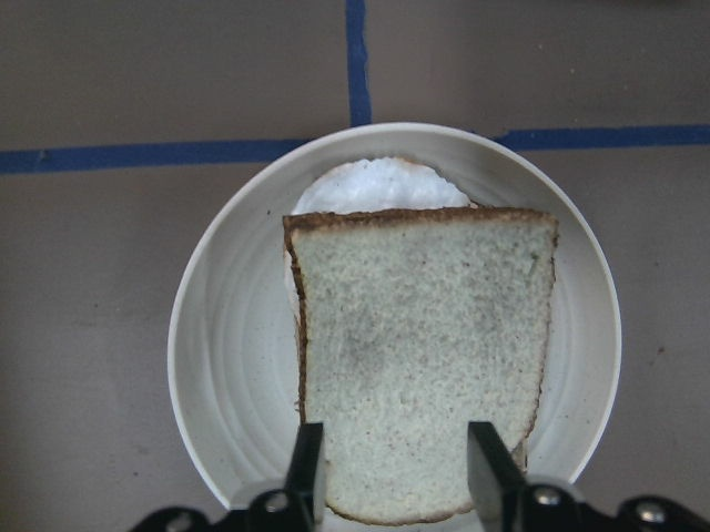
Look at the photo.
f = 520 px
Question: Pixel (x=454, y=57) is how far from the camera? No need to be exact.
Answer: 0.24 metres

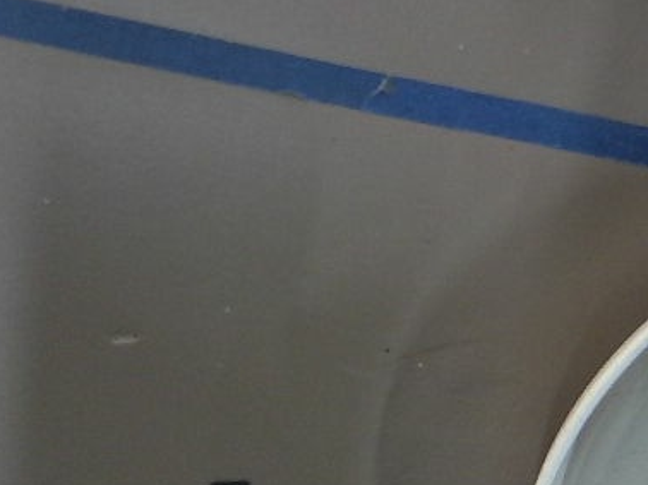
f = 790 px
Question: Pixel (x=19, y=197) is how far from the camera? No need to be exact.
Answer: 0.20 metres

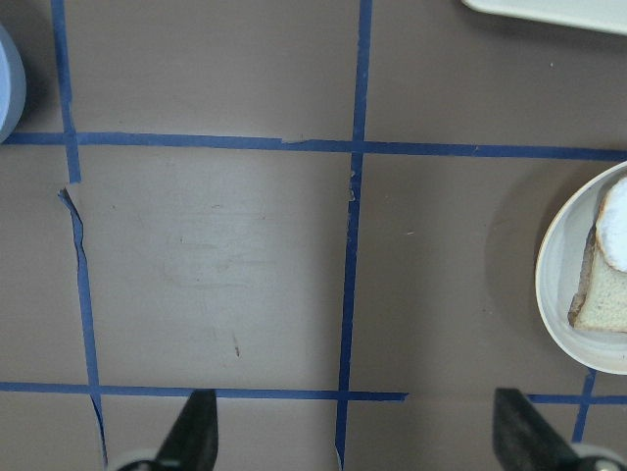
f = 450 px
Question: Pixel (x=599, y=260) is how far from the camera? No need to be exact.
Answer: 0.39 metres

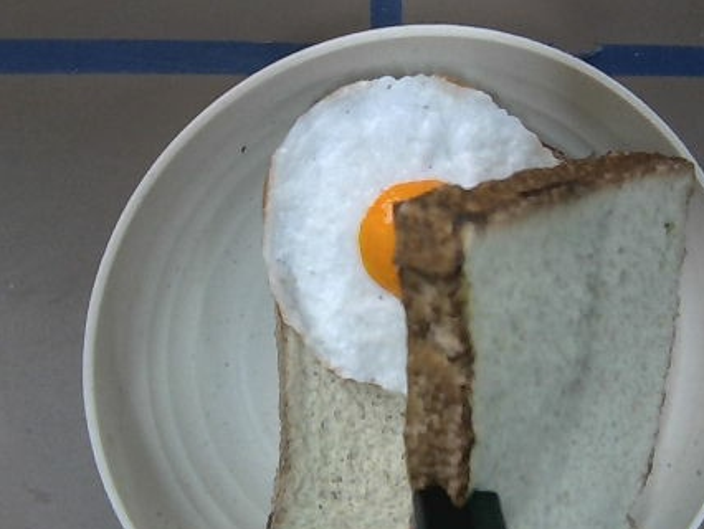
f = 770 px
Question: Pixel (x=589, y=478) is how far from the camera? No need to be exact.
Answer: 0.19 metres

